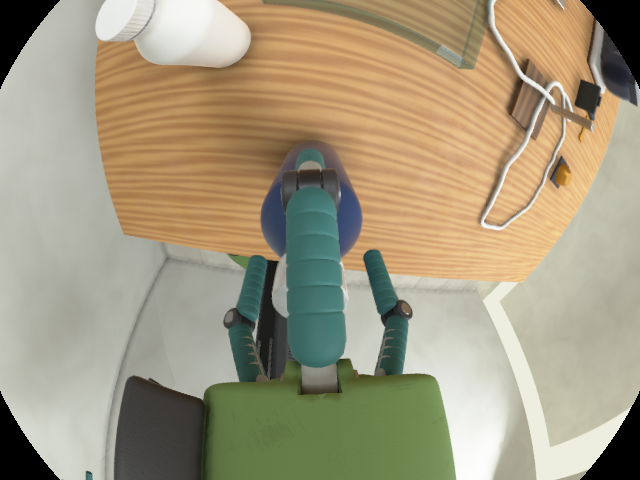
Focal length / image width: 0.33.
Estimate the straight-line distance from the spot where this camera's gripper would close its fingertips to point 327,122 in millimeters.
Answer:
180

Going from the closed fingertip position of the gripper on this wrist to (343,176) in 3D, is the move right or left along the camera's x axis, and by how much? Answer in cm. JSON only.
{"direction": "right", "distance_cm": 2.1}

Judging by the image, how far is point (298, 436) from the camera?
0.03 meters

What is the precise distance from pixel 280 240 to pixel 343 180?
60 mm

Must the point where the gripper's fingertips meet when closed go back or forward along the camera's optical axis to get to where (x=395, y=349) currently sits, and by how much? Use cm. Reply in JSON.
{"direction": "back", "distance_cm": 4.2}

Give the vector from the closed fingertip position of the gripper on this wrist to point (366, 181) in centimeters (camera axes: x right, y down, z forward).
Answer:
(7.1, -8.3, 16.4)

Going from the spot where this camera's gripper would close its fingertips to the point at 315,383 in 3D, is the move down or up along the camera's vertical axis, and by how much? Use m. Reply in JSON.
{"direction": "down", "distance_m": 0.033}

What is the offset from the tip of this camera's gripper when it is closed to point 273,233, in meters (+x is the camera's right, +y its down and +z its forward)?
(-0.025, -0.003, -0.003)

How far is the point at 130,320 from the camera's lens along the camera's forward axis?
2.819 ft

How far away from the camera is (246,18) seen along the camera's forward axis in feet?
0.45

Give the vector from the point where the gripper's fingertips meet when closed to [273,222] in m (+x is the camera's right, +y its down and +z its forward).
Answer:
(-0.025, -0.009, -0.003)

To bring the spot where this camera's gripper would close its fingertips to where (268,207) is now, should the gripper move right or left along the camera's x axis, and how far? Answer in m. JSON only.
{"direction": "left", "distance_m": 0.030}

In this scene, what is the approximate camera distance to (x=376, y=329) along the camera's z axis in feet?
4.46

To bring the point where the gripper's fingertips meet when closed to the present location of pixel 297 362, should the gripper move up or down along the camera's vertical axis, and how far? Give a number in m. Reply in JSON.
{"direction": "down", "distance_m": 0.031}

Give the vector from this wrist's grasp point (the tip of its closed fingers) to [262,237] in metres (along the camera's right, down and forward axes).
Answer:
(-0.094, -0.003, 0.223)

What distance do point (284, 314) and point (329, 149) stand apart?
18.6cm

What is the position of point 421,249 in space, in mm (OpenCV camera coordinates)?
(204, 19, 396)

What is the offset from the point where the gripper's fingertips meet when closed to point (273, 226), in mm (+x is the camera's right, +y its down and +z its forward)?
(-25, -7, -3)

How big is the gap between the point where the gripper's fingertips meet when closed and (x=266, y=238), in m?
0.04

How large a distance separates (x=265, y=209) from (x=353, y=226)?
5.9cm
